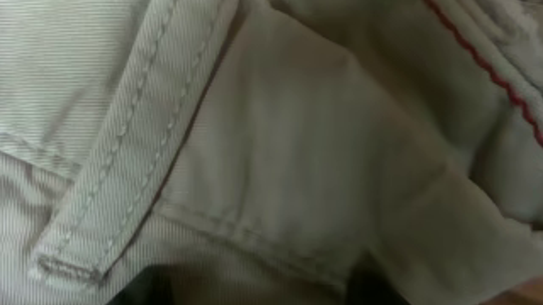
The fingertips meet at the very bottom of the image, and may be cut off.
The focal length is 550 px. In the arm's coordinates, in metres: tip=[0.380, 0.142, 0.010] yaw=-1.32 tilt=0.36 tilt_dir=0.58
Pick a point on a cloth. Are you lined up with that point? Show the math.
Cloth: at (190, 73)
Going straight down, the gripper lands at: (258, 289)
Error right in the picture ~ -0.013 m
Error up in the picture ~ 0.039 m
Picture right, in the arm's axes = (cos(yaw), sin(yaw)) = (cos(-1.32), sin(-1.32)) = (0.248, -0.969)
Picture up, in the arm's axes = (-sin(yaw), cos(yaw)) = (0.969, 0.248)
Move = error right * picture right + error up * picture up = -0.013 * (0.248, -0.969) + 0.039 * (0.969, 0.248) = (0.035, 0.022) m
New position = tip + move = (0.380, 0.142) + (0.035, 0.022) = (0.415, 0.164) m
Length of the move = sqrt(0.035**2 + 0.022**2) = 0.041 m
Lined up (within 0.02 m)? 0.041 >= 0.02, so no
